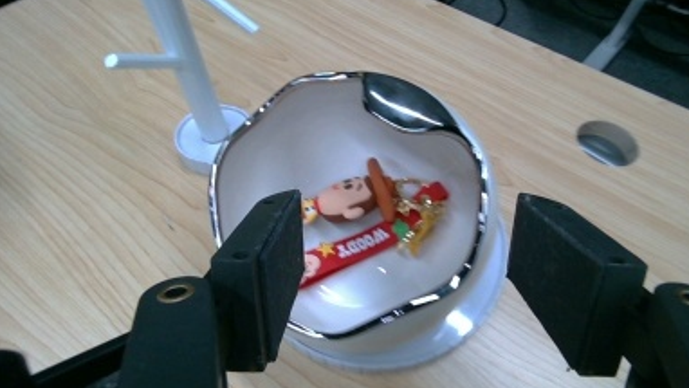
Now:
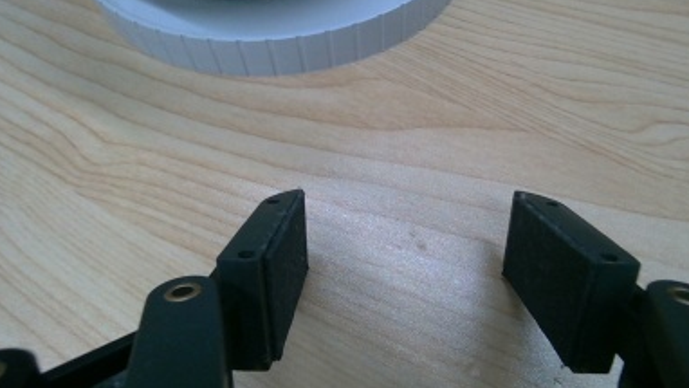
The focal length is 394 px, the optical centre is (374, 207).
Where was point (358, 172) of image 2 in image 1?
out of view
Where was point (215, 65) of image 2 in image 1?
[323, 362]
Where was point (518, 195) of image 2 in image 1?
on the gripper
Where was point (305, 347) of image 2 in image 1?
out of view
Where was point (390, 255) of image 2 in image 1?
out of view
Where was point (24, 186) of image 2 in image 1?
out of view
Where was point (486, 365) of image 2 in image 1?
out of view
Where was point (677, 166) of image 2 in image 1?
out of view
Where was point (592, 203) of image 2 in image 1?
out of view
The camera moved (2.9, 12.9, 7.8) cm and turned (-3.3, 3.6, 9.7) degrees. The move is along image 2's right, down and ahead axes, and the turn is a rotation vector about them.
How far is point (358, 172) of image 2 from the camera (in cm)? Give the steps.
In image 1: out of view, so can't triangulate
Depth ≈ 12.3 cm
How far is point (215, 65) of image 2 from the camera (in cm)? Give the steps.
In image 1: (323, 362)
Lens distortion: small
Corrected for the turn = (323, 362) rotated by (3.3, -3.6, -9.7) degrees = (324, 346)
Parallax in y = 346 − 65 = 281 px
Pixels from centre = 346 − 207 = 139 px
Depth = (focal length × move down − pixels from centre × move ahead) ÷ parallax = (394 × 12.9 − 139 × 7.8) ÷ 281 = (5082.6 − 1084.2) ÷ 281 = 3998.4 ÷ 281 = 14.2 cm
